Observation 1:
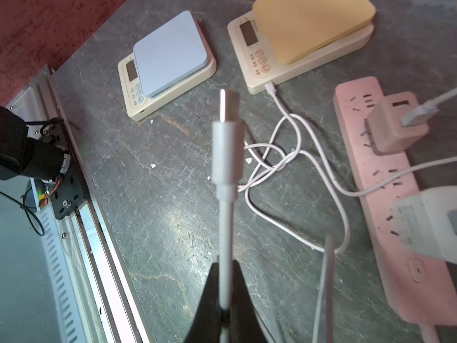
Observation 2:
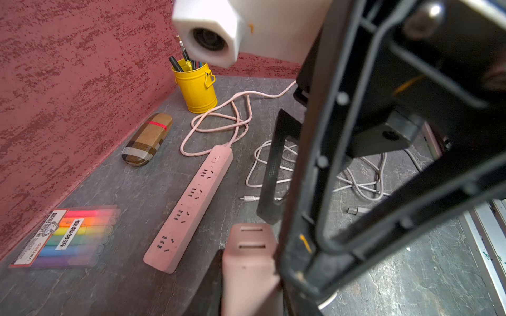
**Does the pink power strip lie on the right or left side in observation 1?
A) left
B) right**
B) right

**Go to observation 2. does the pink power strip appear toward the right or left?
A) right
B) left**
B) left

